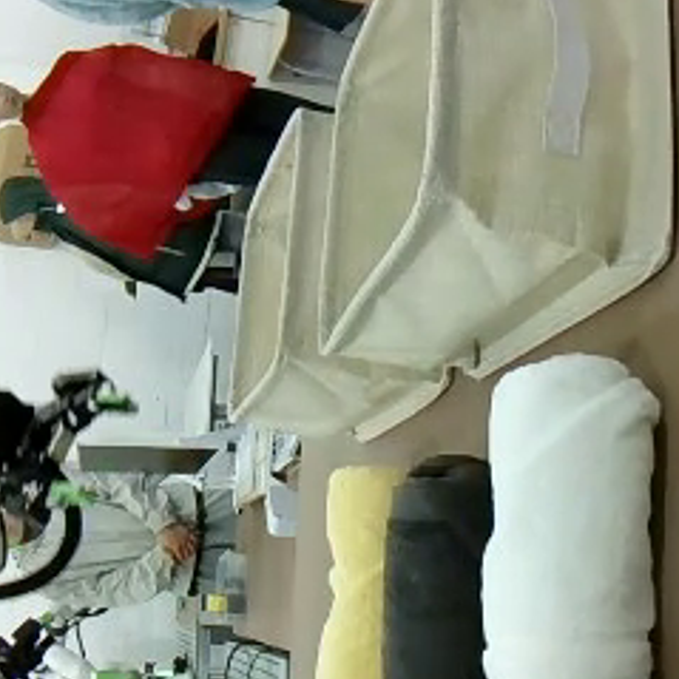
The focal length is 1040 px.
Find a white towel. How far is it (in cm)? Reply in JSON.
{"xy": [569, 589], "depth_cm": 44.4}
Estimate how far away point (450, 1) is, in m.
0.468
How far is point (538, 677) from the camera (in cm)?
44.3
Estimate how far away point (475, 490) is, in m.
0.622
